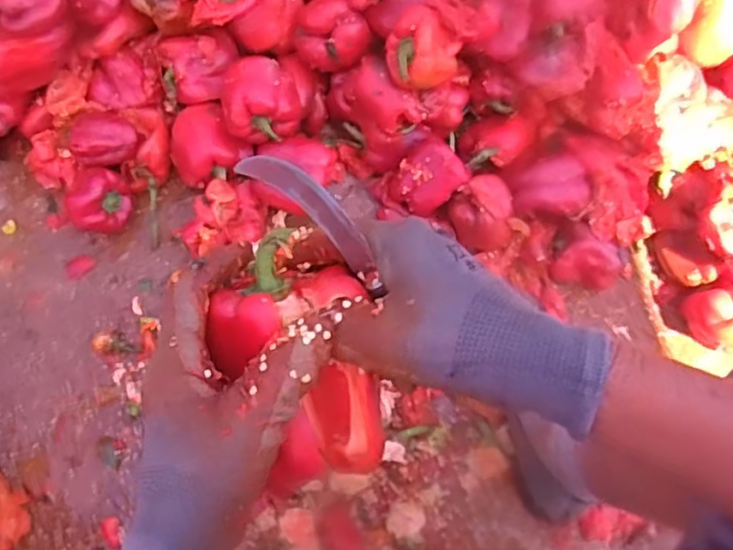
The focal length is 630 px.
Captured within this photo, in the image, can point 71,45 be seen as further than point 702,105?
No

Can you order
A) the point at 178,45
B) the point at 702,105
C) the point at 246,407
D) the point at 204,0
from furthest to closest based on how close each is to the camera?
the point at 702,105 → the point at 178,45 → the point at 204,0 → the point at 246,407

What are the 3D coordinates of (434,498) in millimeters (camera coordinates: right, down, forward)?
(75, 258, 737)

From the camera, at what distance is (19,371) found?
2.388 feet

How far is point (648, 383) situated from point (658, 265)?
0.64m

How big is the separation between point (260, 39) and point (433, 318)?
61.4 cm

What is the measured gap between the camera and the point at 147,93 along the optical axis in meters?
0.79

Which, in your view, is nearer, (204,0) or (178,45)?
(204,0)

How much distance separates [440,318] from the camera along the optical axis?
0.28m

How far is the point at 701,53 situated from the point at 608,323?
1.131 feet

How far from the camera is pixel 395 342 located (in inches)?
11.18

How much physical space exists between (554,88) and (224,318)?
61.3cm

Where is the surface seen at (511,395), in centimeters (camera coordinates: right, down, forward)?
(6.1, 5.2, 28.1)

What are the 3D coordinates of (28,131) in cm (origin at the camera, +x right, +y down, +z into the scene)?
(-42.9, -18.3, 74.9)

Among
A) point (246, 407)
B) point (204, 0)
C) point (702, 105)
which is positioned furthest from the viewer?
point (702, 105)

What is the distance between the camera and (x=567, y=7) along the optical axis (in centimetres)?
76.2

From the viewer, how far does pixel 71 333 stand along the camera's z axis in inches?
29.43

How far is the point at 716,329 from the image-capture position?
0.78 meters

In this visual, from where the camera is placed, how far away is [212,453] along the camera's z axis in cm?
26.8

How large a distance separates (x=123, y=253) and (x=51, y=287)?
0.10 metres

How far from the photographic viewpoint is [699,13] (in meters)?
0.82

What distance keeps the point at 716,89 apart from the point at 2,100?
2.904 ft

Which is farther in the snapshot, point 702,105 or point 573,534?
point 702,105
